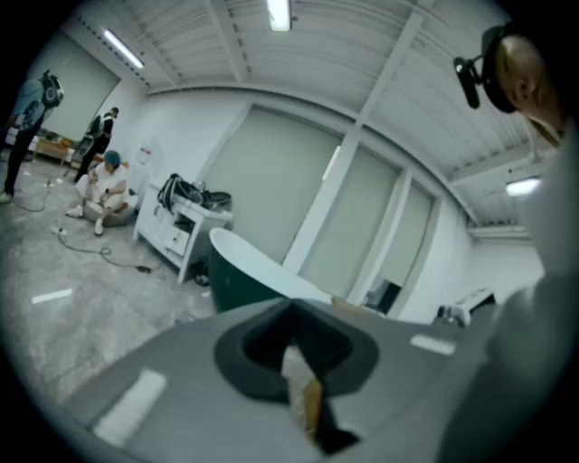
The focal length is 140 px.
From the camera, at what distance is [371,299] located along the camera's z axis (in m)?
1.88

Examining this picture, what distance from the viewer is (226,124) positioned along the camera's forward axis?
5.320 feet

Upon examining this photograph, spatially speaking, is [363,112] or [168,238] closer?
[168,238]

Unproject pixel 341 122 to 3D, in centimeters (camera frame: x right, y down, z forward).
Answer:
(71.5, -154.5, 155.2)

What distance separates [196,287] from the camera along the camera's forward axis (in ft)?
3.96

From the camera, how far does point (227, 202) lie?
5.230 feet

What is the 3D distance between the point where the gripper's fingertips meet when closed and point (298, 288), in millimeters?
1464

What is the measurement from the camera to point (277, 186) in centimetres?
174.1

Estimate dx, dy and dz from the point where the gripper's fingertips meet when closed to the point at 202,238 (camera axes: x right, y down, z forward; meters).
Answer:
(-0.903, 0.013, 1.126)

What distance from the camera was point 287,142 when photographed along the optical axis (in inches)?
68.86

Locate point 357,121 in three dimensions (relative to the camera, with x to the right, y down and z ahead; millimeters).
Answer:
(928, -1530, 1469)

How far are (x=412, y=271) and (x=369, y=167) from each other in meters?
1.69

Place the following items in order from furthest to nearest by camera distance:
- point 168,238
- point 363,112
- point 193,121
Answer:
point 193,121 > point 363,112 > point 168,238

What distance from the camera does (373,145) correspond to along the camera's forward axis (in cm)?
158.2

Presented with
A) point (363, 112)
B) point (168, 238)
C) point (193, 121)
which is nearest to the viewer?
point (168, 238)

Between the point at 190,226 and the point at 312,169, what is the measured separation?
1650mm

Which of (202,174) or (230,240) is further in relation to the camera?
(202,174)

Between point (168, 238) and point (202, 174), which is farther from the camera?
point (202, 174)

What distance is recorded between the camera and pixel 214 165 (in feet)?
5.77

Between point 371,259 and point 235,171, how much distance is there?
2179 millimetres

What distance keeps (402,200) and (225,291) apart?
2.20 m

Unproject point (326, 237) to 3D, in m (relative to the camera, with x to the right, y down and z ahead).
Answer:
(0.446, 0.072, 1.686)

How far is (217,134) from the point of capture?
1620 millimetres

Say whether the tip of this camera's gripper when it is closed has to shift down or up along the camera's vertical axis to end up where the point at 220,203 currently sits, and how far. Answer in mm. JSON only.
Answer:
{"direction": "up", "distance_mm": 391}

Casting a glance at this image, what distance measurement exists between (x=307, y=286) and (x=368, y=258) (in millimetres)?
893

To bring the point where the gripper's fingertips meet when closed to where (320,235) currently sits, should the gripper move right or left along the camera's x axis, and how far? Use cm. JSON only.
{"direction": "right", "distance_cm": 36.9}

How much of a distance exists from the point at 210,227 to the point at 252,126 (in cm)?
167.9
